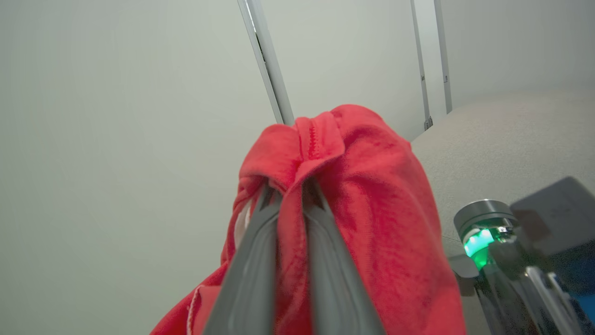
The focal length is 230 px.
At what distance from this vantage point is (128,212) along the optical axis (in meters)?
0.489

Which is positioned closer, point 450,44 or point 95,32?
point 95,32

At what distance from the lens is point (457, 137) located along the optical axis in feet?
2.330

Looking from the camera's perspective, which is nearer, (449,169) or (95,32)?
(95,32)

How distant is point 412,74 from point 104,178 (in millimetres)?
1530

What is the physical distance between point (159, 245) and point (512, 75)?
1.626 metres

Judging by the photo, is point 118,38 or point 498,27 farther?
point 498,27

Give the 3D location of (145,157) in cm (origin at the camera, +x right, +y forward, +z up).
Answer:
(-34.5, 50.6, 0.7)

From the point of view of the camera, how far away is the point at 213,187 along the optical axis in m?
0.614

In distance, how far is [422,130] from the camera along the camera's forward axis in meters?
1.502

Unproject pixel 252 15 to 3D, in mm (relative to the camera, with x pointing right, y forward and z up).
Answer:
(-134, 659, 427)

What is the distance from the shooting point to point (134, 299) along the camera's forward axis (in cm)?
50.2

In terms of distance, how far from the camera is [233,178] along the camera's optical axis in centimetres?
64.9

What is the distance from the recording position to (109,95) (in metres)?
0.456

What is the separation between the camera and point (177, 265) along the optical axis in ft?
1.843

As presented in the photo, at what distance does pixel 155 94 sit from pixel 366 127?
0.560m

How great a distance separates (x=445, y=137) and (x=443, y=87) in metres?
0.869

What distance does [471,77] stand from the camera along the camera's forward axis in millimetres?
1243

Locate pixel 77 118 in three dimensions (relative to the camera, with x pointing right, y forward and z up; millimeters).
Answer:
(-431, 425, 81)

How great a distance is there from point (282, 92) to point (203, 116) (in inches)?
11.04

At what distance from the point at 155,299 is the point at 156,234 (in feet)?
0.534

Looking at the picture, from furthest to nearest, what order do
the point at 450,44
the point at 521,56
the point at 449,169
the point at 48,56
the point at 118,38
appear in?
the point at 450,44
the point at 521,56
the point at 449,169
the point at 118,38
the point at 48,56

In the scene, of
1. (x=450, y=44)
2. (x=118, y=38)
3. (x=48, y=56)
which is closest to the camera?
(x=48, y=56)
